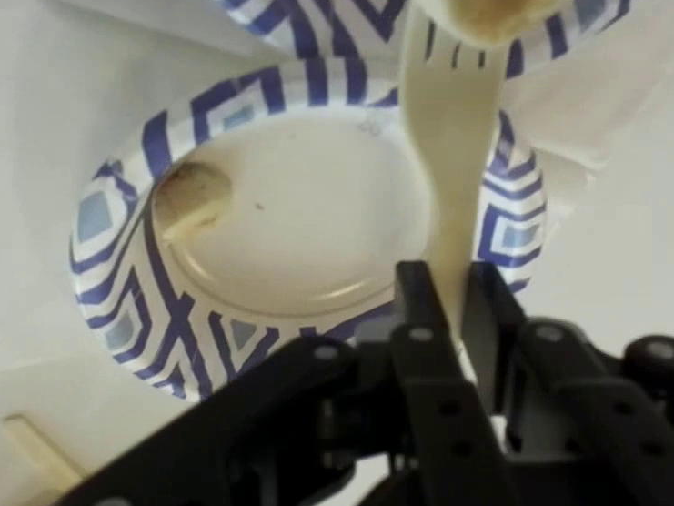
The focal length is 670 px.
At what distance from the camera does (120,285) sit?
8.10 inches

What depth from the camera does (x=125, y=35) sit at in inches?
7.24

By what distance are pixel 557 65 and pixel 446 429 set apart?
0.166m

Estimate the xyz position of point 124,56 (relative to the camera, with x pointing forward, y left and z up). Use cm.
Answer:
(18.8, 6.1, 5.6)

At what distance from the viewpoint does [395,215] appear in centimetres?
24.8

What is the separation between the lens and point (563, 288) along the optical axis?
11.97 inches

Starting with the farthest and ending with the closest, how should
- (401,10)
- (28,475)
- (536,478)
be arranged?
(28,475) > (401,10) > (536,478)

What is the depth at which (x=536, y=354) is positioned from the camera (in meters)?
0.122

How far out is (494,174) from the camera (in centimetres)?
20.1

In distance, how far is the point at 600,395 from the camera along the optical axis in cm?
10.2

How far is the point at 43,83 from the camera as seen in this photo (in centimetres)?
18.8

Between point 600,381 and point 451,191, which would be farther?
point 451,191

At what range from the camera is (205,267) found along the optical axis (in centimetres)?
24.4

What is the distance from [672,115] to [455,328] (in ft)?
0.463

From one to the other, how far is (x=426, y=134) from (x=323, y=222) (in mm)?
87

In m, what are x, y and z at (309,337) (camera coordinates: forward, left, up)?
(0.123, 0.005, -0.015)

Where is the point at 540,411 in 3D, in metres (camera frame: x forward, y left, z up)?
(0.116, -0.035, -0.027)

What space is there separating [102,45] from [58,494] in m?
0.239

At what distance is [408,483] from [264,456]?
0.95 inches

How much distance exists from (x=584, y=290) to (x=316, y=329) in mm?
128

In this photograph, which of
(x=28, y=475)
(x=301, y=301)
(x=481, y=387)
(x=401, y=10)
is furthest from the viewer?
(x=28, y=475)

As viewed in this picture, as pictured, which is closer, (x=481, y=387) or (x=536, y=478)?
(x=536, y=478)

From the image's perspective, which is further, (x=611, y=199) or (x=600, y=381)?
(x=611, y=199)
